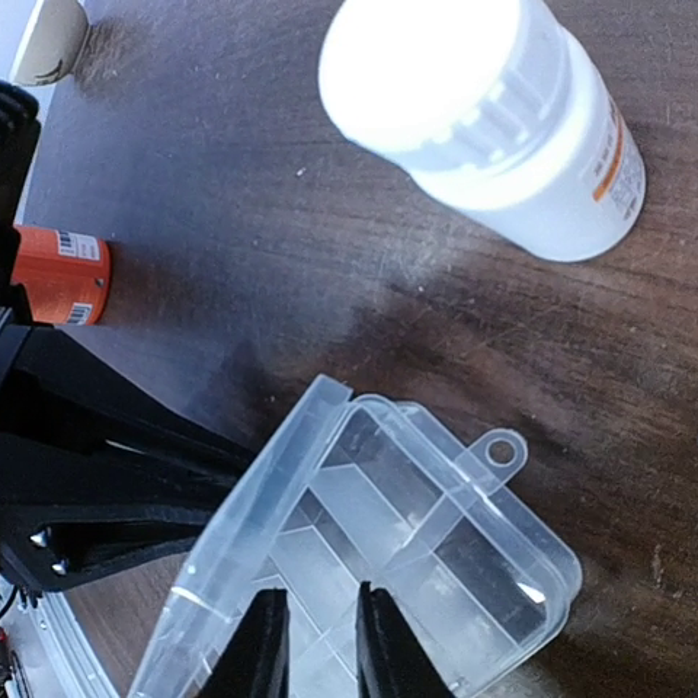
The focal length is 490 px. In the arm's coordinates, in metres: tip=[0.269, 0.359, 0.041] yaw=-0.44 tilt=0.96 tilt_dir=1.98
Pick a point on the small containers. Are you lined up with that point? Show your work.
Small containers: pixel (423, 546)
Spot straight below the gripper: (393, 582)
Error right in the image ≈ 0.008 m
Error up in the image ≈ 0.011 m
Image right, in the arm's axes = (cos(yaw), sin(yaw)) = (cos(-0.44), sin(-0.44)) = (0.905, -0.426)
Image up, in the arm's axes = (-sin(yaw), cos(yaw)) = (0.426, 0.905)
Move = error right × image right + error up × image up = 0.008 × (0.905, -0.426) + 0.011 × (0.426, 0.905) = (0.012, 0.007) m
Goal = tip + move = (0.269, 0.359) + (0.012, 0.007) = (0.281, 0.366) m
Distance to move = √(0.012² + 0.007²) = 0.014 m
Lined up (within 0.02 m)? 0.014 < 0.02, so yes
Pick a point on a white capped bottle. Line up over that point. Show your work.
White capped bottle: pixel (482, 109)
Spot straight below the gripper: (393, 582)
Error right in the image ≈ 0.056 m
Error up in the image ≈ 0.069 m
Image right, in the arm's axes = (cos(yaw), sin(yaw)) = (cos(-0.44), sin(-0.44)) = (0.905, -0.426)
Image up, in the arm's axes = (-sin(yaw), cos(yaw)) = (0.426, 0.905)
Move = error right × image right + error up × image up = 0.056 × (0.905, -0.426) + 0.069 × (0.426, 0.905) = (0.080, 0.039) m
Goal = tip + move = (0.269, 0.359) + (0.080, 0.039) = (0.349, 0.398) m
Distance to move = √(0.080² + 0.039²) = 0.089 m
Already lined up (within 0.02 m)? 0.089 ≥ 0.02, so no
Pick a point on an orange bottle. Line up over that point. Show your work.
Orange bottle: pixel (60, 277)
Spot straight below the gripper: (393, 582)
Error right in the image ≈ -0.187 m
Error up in the image ≈ 0.115 m
Image right, in the arm's axes = (cos(yaw), sin(yaw)) = (cos(-0.44), sin(-0.44)) = (0.905, -0.426)
Image up, in the arm's axes = (-sin(yaw), cos(yaw)) = (0.426, 0.905)
Move = error right × image right + error up × image up = -0.187 × (0.905, -0.426) + 0.115 × (0.426, 0.905) = (-0.120, 0.184) m
Goal = tip + move = (0.269, 0.359) + (-0.120, 0.184) = (0.149, 0.543) m
Distance to move = √((-0.120)² + 0.184²) = 0.220 m
Already lined up (within 0.02 m)? 0.220 ≥ 0.02, so no
